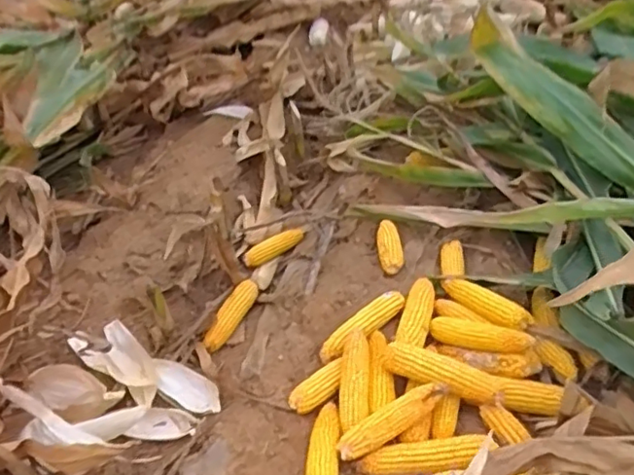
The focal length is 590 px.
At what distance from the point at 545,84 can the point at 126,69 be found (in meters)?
1.244

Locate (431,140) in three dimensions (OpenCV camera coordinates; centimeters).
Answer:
(27.2, -23.0, 141.4)

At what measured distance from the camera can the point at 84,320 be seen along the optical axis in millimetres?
1141

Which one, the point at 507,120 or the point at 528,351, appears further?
the point at 507,120

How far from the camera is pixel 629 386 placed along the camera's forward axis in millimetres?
990

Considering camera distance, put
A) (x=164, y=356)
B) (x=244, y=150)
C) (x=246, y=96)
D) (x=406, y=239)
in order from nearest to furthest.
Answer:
1. (x=164, y=356)
2. (x=406, y=239)
3. (x=244, y=150)
4. (x=246, y=96)

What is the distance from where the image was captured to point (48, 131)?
1217mm

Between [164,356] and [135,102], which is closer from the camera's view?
[164,356]

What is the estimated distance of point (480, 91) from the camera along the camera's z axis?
1.386 m

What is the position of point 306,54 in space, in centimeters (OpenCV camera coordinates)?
(-3.6, -64.2, 208.0)

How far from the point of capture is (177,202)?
1.370 metres

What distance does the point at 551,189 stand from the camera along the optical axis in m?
1.200

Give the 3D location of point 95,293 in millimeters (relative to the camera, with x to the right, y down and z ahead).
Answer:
(-446, 113, 1197)

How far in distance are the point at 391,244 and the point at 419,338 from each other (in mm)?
257

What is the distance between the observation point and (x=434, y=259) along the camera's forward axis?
127.0 cm

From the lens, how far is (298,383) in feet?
3.413

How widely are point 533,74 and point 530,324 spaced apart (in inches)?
20.72

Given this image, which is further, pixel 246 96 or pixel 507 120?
pixel 246 96

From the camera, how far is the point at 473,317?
1095mm

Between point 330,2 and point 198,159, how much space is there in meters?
1.041

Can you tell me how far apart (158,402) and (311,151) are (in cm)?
87.6

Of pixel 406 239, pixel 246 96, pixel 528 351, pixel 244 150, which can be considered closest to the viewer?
pixel 528 351

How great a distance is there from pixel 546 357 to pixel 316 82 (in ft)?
3.259
